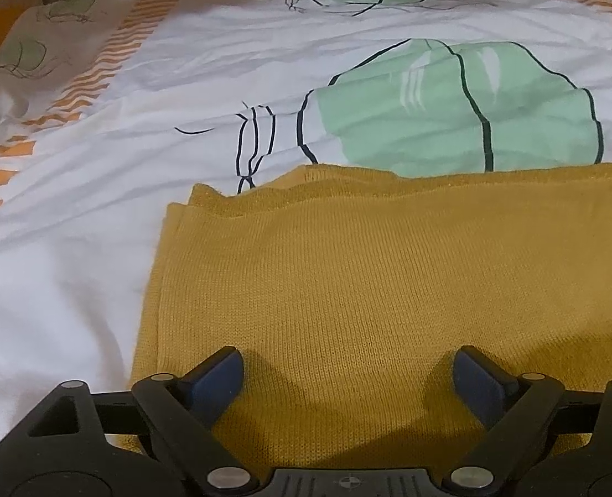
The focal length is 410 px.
camera to the surface at (269, 68) distance pls
Answer:
353 mm, roughly.
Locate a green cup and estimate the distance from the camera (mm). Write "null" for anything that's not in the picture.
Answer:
null
Which is nearest the camera out of the surface at (40, 277) and the surface at (290, 347)?
Answer:
Should be the surface at (290, 347).
For my depth test, please say which of the surface at (159, 97) and the mustard-yellow knit garment seen at (437, 280) is the farther object. Write "null" for anything that's not in the picture.
Answer:
The surface at (159, 97), by depth.
